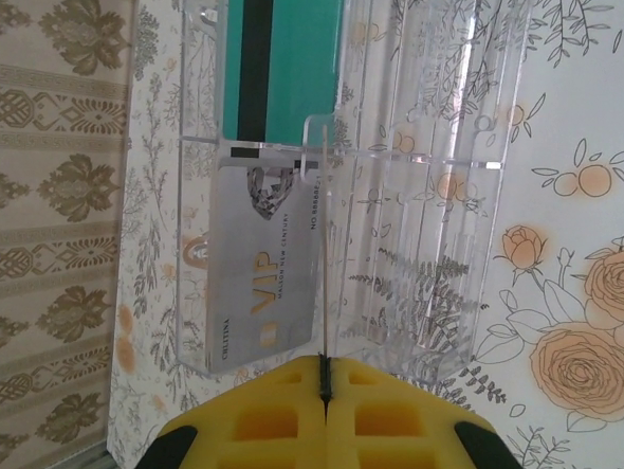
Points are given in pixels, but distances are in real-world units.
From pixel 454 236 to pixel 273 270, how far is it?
0.090 m

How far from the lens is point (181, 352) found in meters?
0.365

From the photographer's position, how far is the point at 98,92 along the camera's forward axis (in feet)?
1.265

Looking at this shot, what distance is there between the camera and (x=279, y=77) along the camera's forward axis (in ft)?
0.515

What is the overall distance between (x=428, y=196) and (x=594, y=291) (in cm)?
8.2

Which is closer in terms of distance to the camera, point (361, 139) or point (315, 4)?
point (315, 4)

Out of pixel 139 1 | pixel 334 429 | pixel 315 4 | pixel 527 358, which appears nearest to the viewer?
pixel 334 429

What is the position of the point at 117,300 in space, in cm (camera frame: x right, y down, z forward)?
(-20.1, 6.8, 42.8)

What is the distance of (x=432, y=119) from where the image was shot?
200 mm

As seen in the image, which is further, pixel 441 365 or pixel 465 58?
pixel 441 365

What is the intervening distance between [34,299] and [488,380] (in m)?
0.418

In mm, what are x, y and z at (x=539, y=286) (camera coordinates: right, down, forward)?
(100, 23, 179)

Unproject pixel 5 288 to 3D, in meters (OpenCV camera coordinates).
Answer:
(-0.287, 0.051, 0.387)

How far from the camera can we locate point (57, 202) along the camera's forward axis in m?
0.394

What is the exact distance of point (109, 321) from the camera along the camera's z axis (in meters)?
0.484

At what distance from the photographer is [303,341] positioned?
19.5cm

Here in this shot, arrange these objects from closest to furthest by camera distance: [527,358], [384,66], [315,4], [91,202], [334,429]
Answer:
1. [334,429]
2. [315,4]
3. [527,358]
4. [384,66]
5. [91,202]

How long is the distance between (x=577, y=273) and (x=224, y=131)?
0.506 feet

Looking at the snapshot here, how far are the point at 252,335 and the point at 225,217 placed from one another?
0.175ft

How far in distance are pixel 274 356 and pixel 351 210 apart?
0.305 ft

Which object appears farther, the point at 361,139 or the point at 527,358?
the point at 361,139

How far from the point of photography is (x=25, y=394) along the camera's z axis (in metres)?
0.439

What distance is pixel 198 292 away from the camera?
1.109ft
